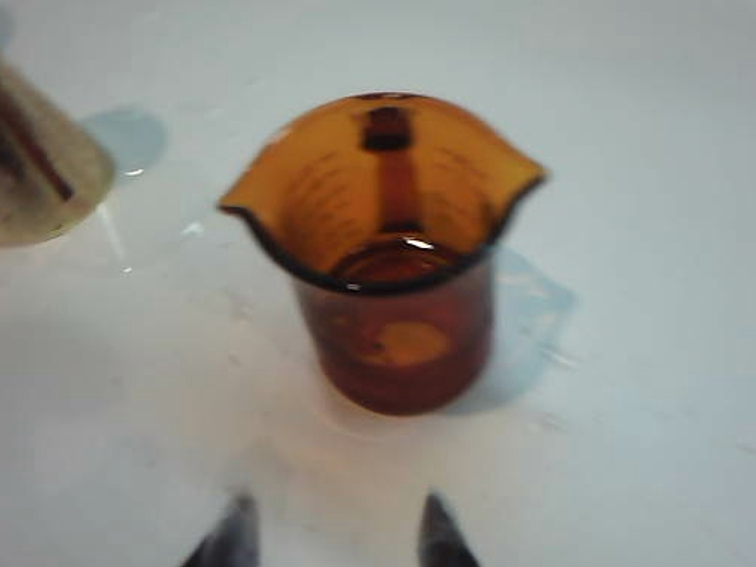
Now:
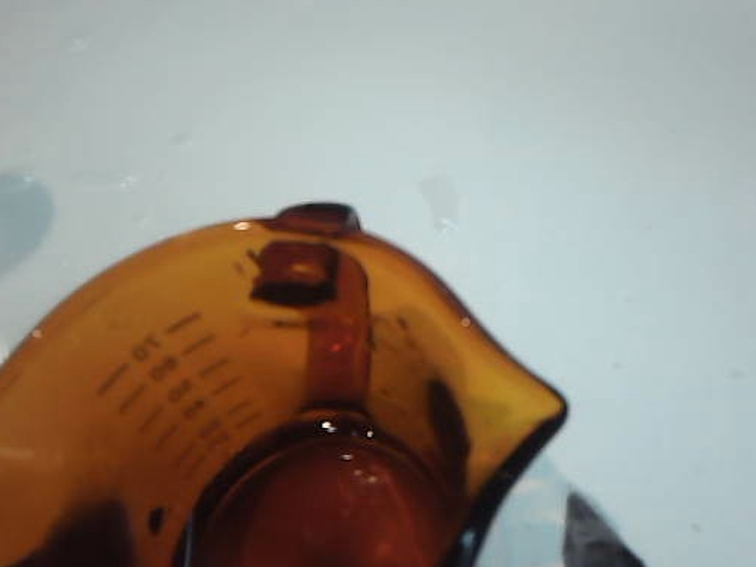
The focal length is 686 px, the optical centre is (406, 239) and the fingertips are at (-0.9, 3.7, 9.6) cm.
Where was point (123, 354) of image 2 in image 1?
[300, 170]
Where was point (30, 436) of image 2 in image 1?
[266, 205]
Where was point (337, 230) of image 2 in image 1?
[407, 101]
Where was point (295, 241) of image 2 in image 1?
[383, 107]
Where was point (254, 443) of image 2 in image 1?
[354, 252]
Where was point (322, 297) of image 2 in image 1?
[399, 144]
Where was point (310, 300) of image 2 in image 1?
[392, 146]
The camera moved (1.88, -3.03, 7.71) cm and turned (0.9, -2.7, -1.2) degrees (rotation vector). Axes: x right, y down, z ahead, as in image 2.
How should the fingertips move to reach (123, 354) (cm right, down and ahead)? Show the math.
Same point in image 1: (300, 170)
Lens distortion: small
Corrected for the turn = (300, 170) rotated by (-0.9, 2.7, 1.2) degrees = (334, 179)
Disparity in x = 334 − 123 = 211 px
Pixels from centre = 334 − 406 = -72 px
Depth = (focal length × move right − pixels from centre × move ahead) ÷ disparity = (686 × 1.88 − (-72) × 7.71) ÷ 211 = (1289.68 − (-555.12)) ÷ 211 = 1844.8 ÷ 211 = 8.7 cm
Right of the camera = (x − centre x) × depth ÷ focal length = (123 − 406) × 8.7 ÷ 686 = -3.6 cm
Down from the camera = (y − centre y) × depth ÷ focal length = (354 − 239) × 8.7 ÷ 686 = 1.5 cm
Offset = (right, down, depth) − fingertips = (-3.6, 1.5, 8.7) − (-0.9, 3.7, 9.6) = (-2.7, -2.2, -0.9) cm
Between the fingers? no
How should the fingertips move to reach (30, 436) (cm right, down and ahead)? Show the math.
Same point in image 1: (266, 205)
Lens distortion: small
Corrected for the turn = (266, 205) rotated by (-0.9, 2.7, 1.2) degrees = (300, 213)
Disparity in x = 300 − 30 = 270 px
Pixels from centre = 300 − 406 = -106 px
Depth = (focal length × move right − pixels from centre × move ahead) ÷ disparity = (686 × 1.88 − (-106) × 7.71) ÷ 270 = (1289.68 − (-817.26)) ÷ 270 = 2106.94 ÷ 270 = 7.8 cm
Right of the camera = (x − centre x) × depth ÷ focal length = (30 − 406) × 7.8 ÷ 686 = -4.3 cm
Down from the camera = (y − centre y) × depth ÷ focal length = (436 − 239) × 7.8 ÷ 686 = 2.2 cm
Offset = (right, down, depth) − fingertips = (-4.3, 2.2, 7.8) − (-0.9, 3.7, 9.6) = (-3.4, -1.5, -1.8) cm
Between the fingers? no
